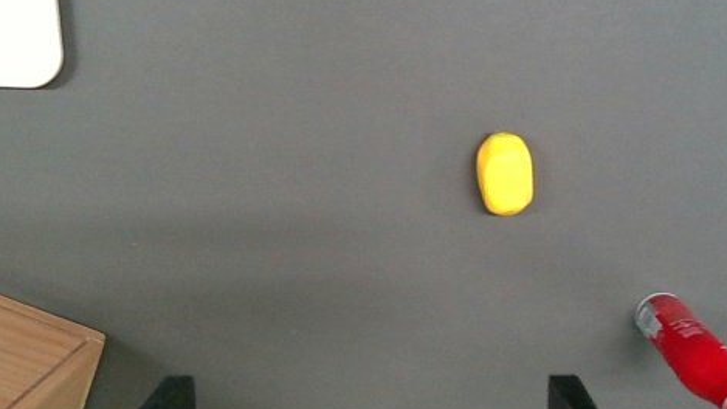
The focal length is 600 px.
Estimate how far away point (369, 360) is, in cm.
64.1
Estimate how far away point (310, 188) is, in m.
0.597
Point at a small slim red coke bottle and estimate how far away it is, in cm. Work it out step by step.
Location: (702, 363)
Edge pixels: (684, 385), (726, 345)
Span in the image = sqrt((726 - 684)**2 + (385 - 345)**2) = 58 px
Actual span ~ 5.1 cm
Distance from the camera = focal length * actual span / span in the image = 600 * 5.1 / 58 = 52.8 cm
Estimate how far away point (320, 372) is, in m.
0.644
